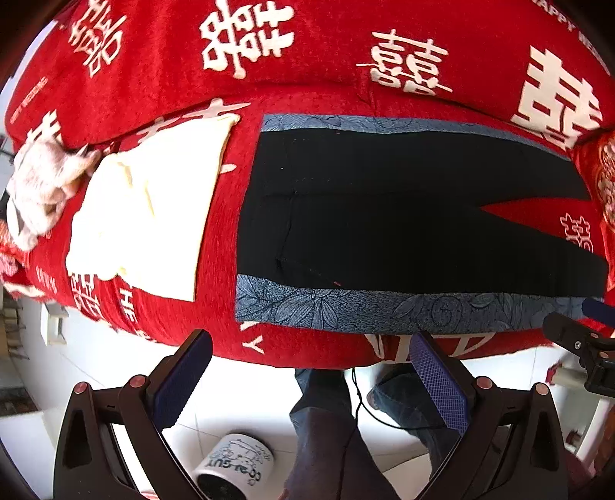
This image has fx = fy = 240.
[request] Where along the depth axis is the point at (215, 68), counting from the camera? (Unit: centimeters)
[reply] 33.1 cm
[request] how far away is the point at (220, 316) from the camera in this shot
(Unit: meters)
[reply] 0.306 m
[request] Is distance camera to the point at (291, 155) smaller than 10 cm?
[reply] no
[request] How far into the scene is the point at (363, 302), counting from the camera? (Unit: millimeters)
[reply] 284 mm
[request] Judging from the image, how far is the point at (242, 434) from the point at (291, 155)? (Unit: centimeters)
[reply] 90.3 cm
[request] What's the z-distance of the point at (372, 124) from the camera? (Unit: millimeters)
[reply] 367 mm
